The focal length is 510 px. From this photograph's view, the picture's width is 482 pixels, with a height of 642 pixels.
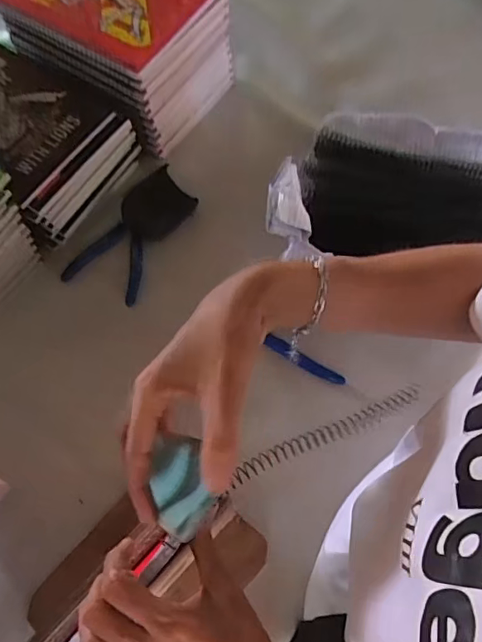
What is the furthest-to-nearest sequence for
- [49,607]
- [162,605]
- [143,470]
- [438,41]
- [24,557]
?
[438,41] > [24,557] > [49,607] > [143,470] > [162,605]

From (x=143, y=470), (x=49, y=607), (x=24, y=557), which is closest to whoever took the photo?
(x=143, y=470)

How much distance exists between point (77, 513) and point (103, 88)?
442 millimetres

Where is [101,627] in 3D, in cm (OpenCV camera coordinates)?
(-8.2, 17.9, 26.8)

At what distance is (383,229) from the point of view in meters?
0.620

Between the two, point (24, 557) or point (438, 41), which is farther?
point (438, 41)

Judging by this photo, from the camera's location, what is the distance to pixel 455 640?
198 mm

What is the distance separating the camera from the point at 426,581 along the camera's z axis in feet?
0.762

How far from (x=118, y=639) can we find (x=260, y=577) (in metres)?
0.204

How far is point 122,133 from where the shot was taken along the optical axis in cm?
58.3

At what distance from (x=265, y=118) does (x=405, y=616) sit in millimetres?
601

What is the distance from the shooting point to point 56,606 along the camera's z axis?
1.292 ft

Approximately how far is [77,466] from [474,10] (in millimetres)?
747

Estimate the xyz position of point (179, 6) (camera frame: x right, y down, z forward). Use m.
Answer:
(-0.064, -0.310, 0.594)

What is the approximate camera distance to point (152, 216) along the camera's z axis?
606 mm

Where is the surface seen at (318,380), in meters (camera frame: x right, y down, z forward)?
(0.079, 0.065, 0.518)

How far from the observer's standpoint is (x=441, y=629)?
207mm

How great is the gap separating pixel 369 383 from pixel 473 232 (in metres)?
0.218

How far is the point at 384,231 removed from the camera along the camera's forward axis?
0.621m

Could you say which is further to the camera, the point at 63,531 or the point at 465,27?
the point at 465,27

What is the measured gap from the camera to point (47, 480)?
1.551ft
